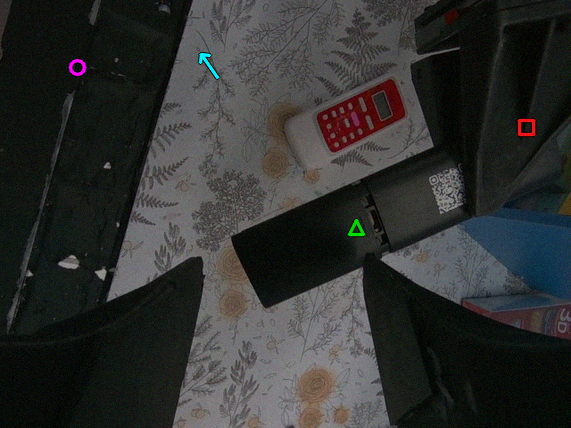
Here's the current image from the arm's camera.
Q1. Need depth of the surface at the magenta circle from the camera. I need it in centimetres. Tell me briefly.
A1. Looks like 28.5 cm.

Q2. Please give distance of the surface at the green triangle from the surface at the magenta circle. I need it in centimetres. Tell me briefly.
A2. About 27.2 cm, straight-line.

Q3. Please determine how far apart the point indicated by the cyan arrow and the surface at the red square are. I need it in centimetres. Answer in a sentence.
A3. The distance is about 26.6 cm.

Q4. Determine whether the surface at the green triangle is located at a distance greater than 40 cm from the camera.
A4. No.

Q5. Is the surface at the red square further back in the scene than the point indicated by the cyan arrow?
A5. No.

